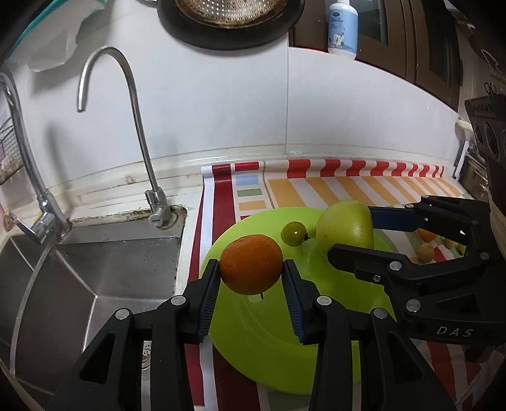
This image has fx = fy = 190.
Cropping steadily from the right border, which object starts losing pixels first: the tap or the small green fruit at pixel (294, 233)?
Answer:
the small green fruit
If this photo were mirrored left-to-right, would the small green fruit at pixel (294, 233) then appear to the left of the tap?
Answer:
yes
Which is safer from a crop that removes the bottom part of the photo, the small green fruit at pixel (294, 233) or the tap?
Answer:
the tap
Zoomed in at the top of this image and scrolling down, which of the small green fruit at pixel (294, 233) or the tap comes into view first?
Answer:
the tap
